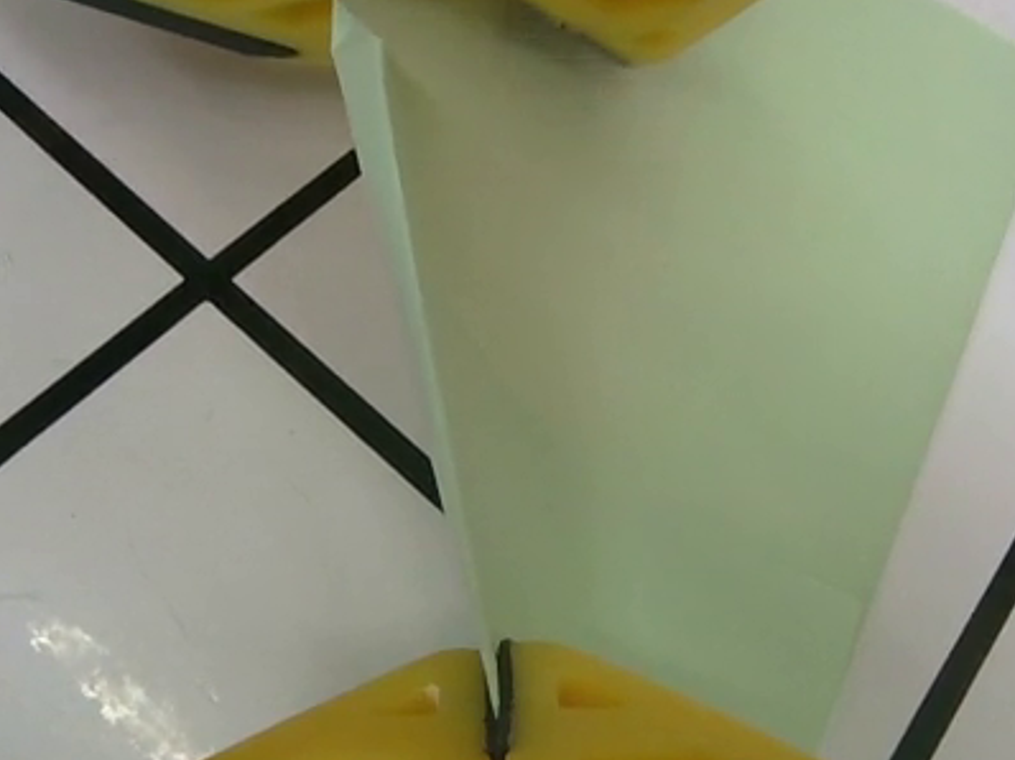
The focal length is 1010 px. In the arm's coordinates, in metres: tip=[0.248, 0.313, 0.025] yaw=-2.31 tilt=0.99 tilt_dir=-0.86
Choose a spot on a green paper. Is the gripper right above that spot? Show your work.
Green paper: pixel (692, 274)
Where the gripper would land: (472, 733)
Gap right in the image: about 0.029 m
Gap up in the image: about 0.056 m
Image right, in the arm's axes = (cos(yaw), sin(yaw)) = (cos(-2.31), sin(-2.31)) = (-0.674, -0.739)
Image up, in the arm's axes = (-sin(yaw), cos(yaw)) = (0.739, -0.674)
Move = gap right * image right + gap up * image up = 0.029 * (-0.674, -0.739) + 0.056 * (0.739, -0.674) = (0.022, -0.059) m
Target = tip + move = (0.248, 0.313) + (0.022, -0.059) = (0.270, 0.254) m
Length of the move = sqrt(0.022^2 + (-0.059)^2) = 0.063 m
Lined up (within 0.02 m)? 0.063 >= 0.02, so no
